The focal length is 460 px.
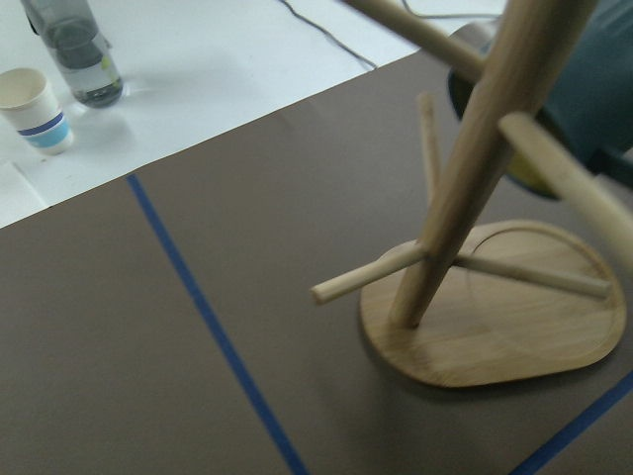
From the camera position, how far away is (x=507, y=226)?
466 millimetres

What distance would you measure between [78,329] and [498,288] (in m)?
0.36

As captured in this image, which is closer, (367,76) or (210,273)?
(210,273)

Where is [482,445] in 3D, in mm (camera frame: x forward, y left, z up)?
(344, -124, -154)

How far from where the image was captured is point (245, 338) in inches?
14.75

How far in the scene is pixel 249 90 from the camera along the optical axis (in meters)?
0.69

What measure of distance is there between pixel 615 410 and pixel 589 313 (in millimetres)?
83

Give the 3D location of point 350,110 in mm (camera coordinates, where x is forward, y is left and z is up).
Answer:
(541, -40, 153)

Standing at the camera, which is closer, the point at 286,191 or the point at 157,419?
the point at 157,419

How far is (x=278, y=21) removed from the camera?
0.81 m

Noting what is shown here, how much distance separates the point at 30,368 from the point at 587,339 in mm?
452

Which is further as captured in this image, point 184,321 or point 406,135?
point 406,135

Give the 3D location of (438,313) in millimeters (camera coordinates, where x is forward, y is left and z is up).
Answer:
(391, -103, -62)

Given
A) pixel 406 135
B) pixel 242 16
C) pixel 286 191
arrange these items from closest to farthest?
1. pixel 286 191
2. pixel 406 135
3. pixel 242 16

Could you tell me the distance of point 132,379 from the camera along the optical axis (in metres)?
0.35

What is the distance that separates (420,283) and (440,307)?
0.08 metres

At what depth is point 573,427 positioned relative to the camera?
1.177ft

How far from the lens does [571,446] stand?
35.1 centimetres

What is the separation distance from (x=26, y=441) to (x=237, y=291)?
0.602 feet

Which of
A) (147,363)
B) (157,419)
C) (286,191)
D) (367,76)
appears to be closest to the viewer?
(157,419)

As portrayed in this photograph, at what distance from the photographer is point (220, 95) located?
684 mm

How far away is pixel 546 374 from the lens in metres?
0.37

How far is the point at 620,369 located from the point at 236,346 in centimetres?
32.4
